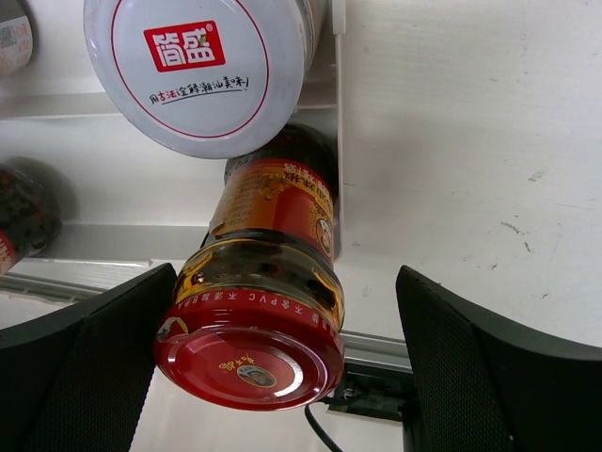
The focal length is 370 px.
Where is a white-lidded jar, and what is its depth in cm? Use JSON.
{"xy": [202, 71], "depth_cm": 10.3}
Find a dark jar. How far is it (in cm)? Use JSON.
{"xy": [23, 217], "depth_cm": 22.7}
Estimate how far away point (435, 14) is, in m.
0.170
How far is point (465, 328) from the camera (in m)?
0.085
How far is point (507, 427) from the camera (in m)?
0.070
